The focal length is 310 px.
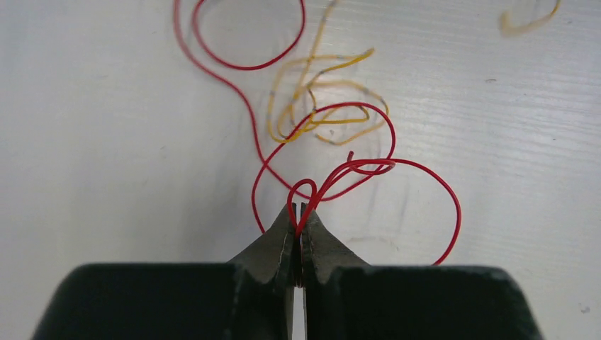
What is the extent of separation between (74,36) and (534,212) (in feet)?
0.997

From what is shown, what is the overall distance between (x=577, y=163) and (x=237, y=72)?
0.724 ft

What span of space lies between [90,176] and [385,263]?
197 mm

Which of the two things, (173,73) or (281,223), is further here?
(173,73)

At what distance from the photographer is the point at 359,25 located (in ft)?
0.570

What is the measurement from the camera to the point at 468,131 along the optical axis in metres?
0.186

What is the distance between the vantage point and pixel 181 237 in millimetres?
195

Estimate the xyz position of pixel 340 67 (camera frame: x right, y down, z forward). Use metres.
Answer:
(0.020, -0.063, 0.178)

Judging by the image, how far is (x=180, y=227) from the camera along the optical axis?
0.636 ft

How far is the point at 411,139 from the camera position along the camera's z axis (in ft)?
0.611

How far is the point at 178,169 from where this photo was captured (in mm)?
187

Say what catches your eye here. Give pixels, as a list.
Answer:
- orange cable (340, 121)
- red cable (354, 164)

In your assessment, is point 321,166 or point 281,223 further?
point 321,166

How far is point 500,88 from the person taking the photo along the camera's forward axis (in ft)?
0.596

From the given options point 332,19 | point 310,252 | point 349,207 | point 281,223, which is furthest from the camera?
point 349,207

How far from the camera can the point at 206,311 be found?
0.093 feet

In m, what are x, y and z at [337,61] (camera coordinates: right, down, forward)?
(0.018, -0.066, 0.177)

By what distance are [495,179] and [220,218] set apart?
17.8 centimetres
